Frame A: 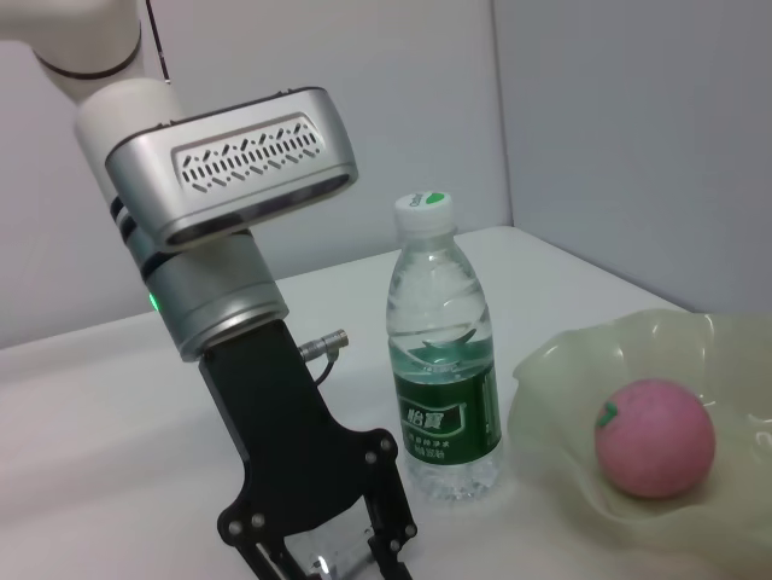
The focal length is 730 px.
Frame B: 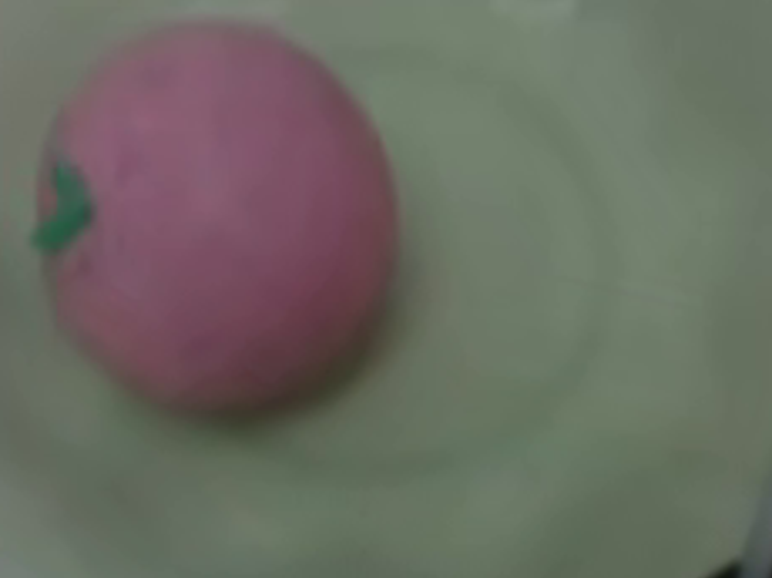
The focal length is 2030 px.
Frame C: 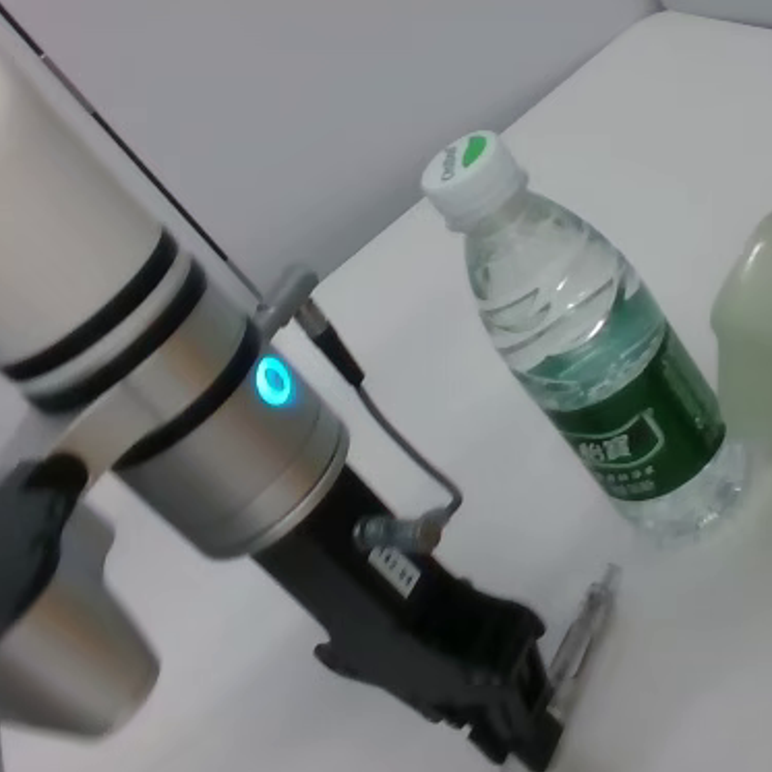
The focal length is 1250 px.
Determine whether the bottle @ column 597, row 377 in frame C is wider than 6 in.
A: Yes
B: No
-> B
